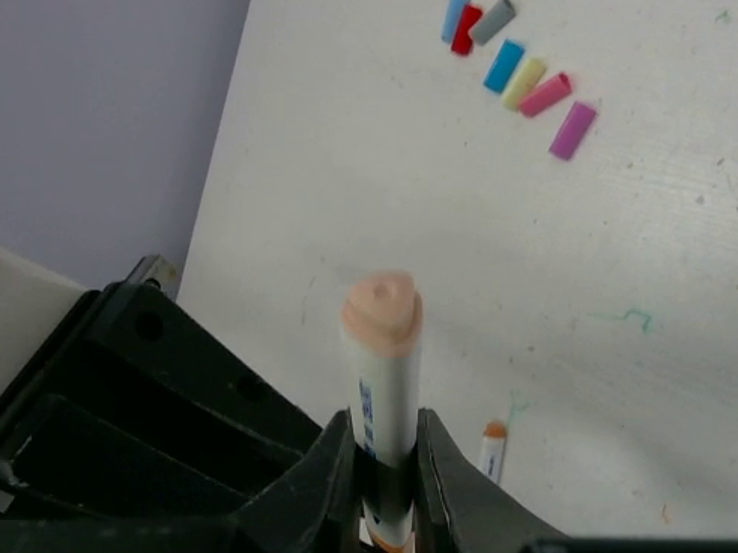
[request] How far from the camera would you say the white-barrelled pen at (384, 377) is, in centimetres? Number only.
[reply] 9.4
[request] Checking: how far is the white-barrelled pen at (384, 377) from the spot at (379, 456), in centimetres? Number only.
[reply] 2.6
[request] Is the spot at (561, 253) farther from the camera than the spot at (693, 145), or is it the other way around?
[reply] spot at (561, 253)
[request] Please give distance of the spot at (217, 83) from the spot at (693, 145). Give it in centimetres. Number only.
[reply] 57.5
